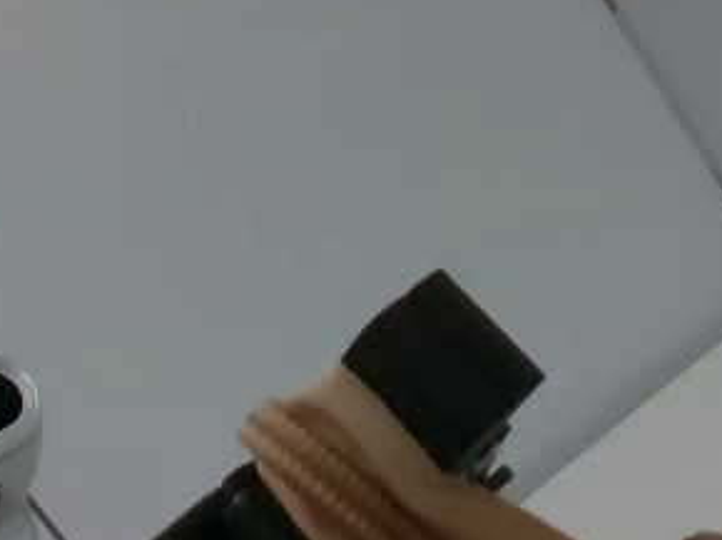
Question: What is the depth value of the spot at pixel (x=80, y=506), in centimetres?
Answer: 76.9 cm from the camera.

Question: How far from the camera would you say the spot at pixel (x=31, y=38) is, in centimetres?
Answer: It's 73.3 cm away.

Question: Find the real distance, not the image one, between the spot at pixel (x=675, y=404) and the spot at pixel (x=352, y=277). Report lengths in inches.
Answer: I get 7.2 in.

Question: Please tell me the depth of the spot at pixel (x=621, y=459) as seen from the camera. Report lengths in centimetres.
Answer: Maybe 78.0 cm.

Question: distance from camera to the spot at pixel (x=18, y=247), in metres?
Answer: Looks like 0.743 m.

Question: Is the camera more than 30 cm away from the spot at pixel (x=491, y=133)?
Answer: Yes

